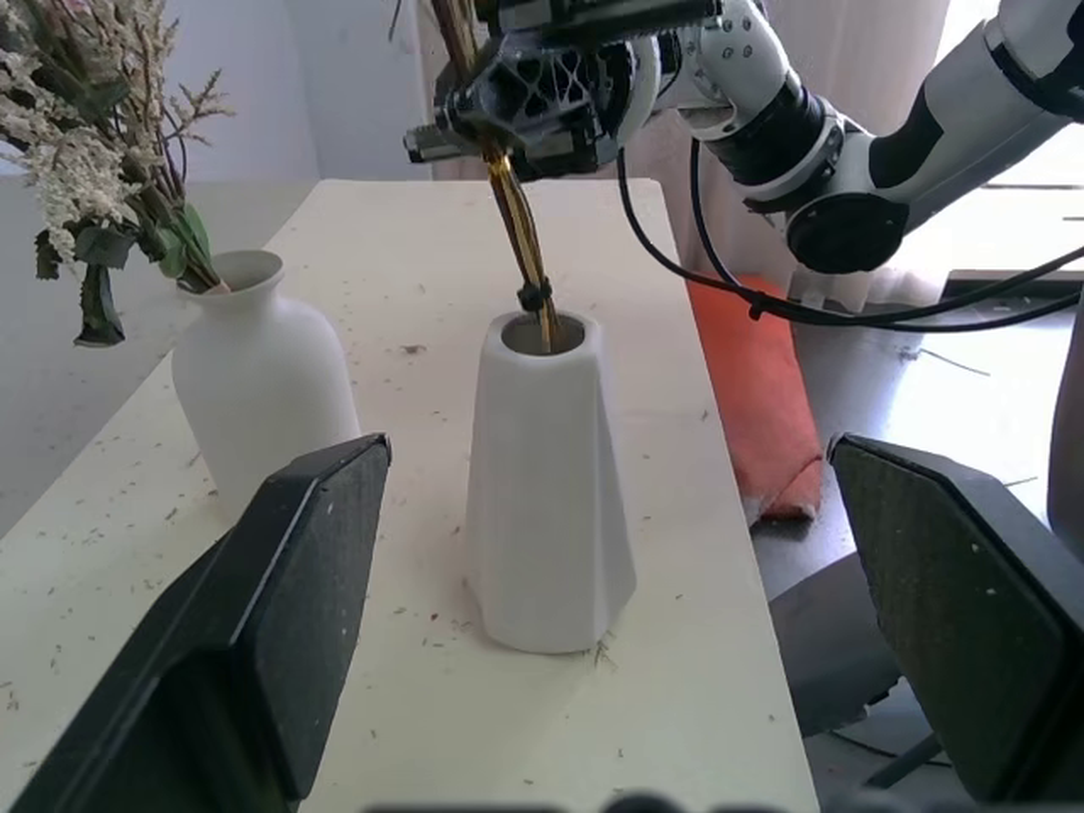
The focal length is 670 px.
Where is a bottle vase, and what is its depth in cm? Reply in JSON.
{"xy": [261, 381], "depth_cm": 28.1}
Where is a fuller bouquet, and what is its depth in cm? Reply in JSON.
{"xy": [94, 146], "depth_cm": 20.9}
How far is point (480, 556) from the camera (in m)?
0.27
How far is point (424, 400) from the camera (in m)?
0.43
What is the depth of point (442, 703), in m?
0.27
